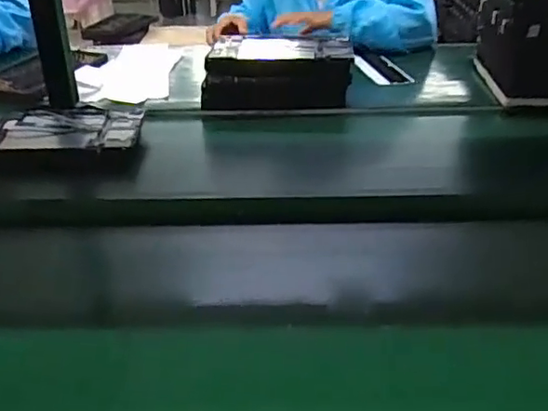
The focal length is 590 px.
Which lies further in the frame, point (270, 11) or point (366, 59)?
point (270, 11)

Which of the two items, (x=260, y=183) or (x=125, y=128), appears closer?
(x=125, y=128)

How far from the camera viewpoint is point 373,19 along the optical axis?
46.98 inches

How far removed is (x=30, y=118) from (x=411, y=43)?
2.546 feet

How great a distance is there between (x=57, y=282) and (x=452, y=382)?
81.7 centimetres

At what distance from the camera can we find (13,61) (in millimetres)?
1255

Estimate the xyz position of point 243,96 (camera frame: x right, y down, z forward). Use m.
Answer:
(-0.052, -0.184, 0.988)

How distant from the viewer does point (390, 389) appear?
19.76 inches

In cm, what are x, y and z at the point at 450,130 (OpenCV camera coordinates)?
(31.9, -13.5, 107.1)

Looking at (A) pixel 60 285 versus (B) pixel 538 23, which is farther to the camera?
(A) pixel 60 285

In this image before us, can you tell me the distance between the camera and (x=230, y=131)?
1006 millimetres

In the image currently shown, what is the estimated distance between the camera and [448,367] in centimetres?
53.4

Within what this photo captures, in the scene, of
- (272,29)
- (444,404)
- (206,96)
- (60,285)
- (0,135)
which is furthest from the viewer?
(272,29)

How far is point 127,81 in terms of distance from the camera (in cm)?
109.8

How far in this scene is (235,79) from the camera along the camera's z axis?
977 mm

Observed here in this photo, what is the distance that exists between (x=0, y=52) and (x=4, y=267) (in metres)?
0.501

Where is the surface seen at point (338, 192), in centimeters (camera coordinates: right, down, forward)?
(11.8, -2.3, 108.5)

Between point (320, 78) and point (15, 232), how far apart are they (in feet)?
2.002

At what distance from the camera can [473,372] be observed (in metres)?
0.531

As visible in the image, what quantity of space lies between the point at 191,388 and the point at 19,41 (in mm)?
1065

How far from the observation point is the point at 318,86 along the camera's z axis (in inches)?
38.60

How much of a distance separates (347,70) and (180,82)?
335 mm

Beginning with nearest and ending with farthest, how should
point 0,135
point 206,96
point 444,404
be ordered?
point 444,404 < point 0,135 < point 206,96
